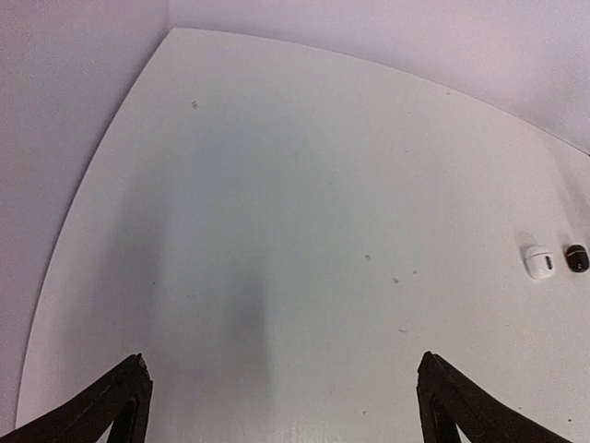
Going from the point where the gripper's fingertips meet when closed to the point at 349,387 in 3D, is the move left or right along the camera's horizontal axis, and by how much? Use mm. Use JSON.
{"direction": "right", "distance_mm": 51}

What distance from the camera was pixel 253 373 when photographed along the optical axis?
8.53 inches

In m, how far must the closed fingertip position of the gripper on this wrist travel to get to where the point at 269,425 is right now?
0.148

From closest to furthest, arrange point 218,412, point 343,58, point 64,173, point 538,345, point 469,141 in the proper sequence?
point 218,412 → point 64,173 → point 538,345 → point 469,141 → point 343,58

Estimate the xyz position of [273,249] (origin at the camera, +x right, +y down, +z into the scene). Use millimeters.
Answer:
(-12, 29, 273)

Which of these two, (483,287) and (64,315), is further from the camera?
(483,287)

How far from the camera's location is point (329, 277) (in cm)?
26.9

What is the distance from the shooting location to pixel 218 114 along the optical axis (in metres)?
0.345

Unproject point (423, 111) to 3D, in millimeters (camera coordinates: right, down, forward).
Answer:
(212, -162, 435)

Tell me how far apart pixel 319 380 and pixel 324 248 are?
0.117 metres

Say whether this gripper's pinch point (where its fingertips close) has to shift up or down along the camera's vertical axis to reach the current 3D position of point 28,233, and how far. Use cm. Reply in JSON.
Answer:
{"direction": "up", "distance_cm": 3.9}

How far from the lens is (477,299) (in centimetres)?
28.5

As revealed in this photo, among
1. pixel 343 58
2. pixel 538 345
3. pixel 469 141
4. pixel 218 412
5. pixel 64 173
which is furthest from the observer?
pixel 343 58

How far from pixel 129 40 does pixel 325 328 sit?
38.7 centimetres

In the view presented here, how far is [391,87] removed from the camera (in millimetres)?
448

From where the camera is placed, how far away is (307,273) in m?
0.267

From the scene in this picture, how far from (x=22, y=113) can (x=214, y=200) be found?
7.31 inches

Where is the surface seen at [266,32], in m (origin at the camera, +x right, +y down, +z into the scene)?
(-0.033, -0.310, 0.468)

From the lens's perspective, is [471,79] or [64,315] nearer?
[64,315]

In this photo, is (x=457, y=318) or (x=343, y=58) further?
(x=343, y=58)

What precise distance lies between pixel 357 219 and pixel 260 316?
0.445ft

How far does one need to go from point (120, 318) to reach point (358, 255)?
21.6cm

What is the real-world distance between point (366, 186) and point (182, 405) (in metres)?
0.274

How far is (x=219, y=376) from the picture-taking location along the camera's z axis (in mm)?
211

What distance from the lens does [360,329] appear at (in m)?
0.249

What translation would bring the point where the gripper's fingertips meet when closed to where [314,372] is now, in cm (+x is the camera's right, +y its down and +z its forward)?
(2.3, 7.0, 13.2)

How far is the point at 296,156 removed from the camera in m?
0.333
